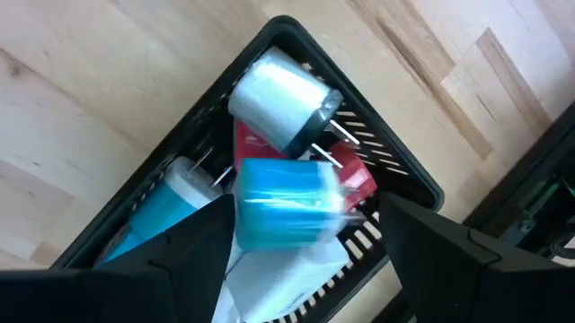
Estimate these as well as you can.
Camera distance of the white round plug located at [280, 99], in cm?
Approximately 10.2 centimetres.

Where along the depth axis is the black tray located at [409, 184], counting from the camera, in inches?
Approximately 5.6 inches.

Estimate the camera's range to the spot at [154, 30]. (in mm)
Approximately 136 millimetres.

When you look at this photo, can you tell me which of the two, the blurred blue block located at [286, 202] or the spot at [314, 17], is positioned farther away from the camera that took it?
The spot at [314, 17].

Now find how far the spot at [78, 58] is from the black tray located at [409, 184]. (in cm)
Approximately 16.5 centimetres.

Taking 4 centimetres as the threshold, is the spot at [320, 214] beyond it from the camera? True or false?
True.

